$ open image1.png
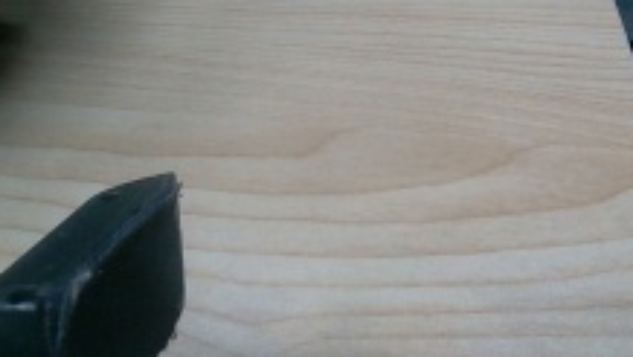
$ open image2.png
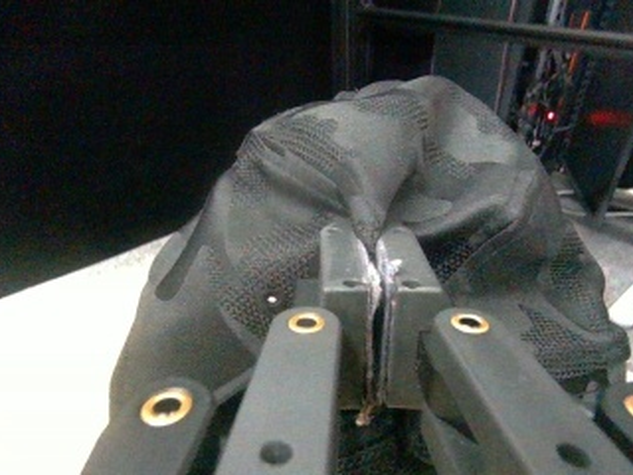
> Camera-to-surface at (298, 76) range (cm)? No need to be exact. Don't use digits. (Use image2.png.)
One hundred twenty-eight centimetres
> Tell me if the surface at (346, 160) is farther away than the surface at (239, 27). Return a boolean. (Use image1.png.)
False
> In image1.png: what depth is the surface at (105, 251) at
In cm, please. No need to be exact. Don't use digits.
Seven centimetres
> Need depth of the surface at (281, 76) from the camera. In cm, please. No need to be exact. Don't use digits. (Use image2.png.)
One hundred twenty-four centimetres
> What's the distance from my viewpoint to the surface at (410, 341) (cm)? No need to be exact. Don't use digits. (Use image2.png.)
Eight centimetres
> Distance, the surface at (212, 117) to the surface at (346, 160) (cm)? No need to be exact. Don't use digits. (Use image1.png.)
Four centimetres
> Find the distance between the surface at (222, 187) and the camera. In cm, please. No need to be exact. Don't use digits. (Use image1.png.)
Seventeen centimetres
